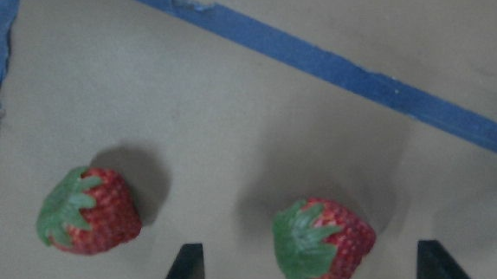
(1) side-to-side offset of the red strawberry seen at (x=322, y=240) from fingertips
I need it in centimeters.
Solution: 0.2cm right
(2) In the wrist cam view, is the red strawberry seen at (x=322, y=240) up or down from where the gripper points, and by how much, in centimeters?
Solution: 2.0cm up
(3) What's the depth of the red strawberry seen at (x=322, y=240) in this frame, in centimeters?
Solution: 12.9cm
